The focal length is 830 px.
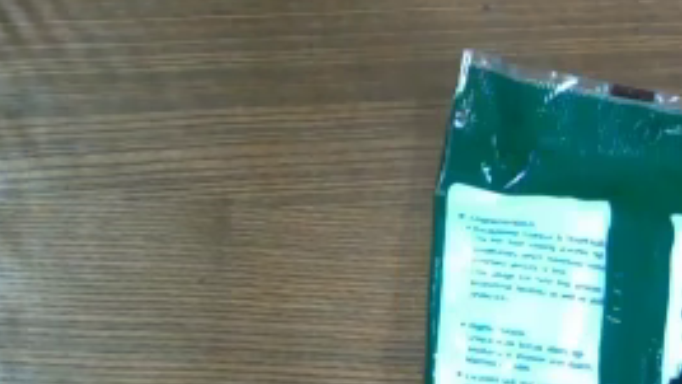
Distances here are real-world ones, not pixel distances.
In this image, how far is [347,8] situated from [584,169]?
0.097 metres

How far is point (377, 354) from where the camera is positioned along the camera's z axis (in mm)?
276

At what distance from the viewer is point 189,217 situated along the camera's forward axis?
0.276 m

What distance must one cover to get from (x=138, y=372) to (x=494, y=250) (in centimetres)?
12.0

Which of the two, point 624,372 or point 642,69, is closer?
point 624,372

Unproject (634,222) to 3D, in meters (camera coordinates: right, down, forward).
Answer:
(0.092, 0.009, 0.278)

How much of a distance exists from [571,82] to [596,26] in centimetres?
2.6

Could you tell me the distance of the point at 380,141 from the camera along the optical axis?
289mm

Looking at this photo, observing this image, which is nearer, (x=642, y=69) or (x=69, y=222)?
(x=69, y=222)

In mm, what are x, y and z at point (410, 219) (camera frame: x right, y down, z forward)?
(23, 9, 285)

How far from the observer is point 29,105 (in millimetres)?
276

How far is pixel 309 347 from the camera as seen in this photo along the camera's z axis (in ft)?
0.897

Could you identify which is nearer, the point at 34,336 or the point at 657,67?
the point at 34,336

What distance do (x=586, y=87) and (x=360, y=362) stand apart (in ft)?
0.403

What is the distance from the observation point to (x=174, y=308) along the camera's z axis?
270 mm

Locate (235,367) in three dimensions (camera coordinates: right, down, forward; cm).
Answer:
(-3.5, 5.6, 26.9)

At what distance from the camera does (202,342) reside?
0.269m

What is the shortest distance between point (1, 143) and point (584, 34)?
8.26 inches

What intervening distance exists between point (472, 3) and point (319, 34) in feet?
0.187

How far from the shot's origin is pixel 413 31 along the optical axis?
0.298 metres

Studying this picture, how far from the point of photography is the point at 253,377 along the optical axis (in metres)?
0.269
